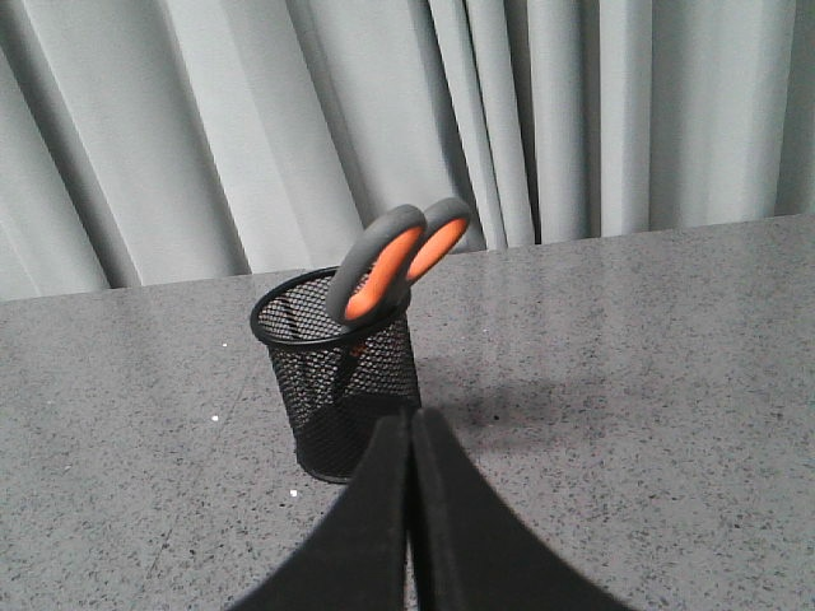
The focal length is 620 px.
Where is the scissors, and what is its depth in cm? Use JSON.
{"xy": [405, 241], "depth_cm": 26.4}
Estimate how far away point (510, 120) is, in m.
0.558
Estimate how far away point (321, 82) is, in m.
0.585
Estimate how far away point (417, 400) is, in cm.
36.2
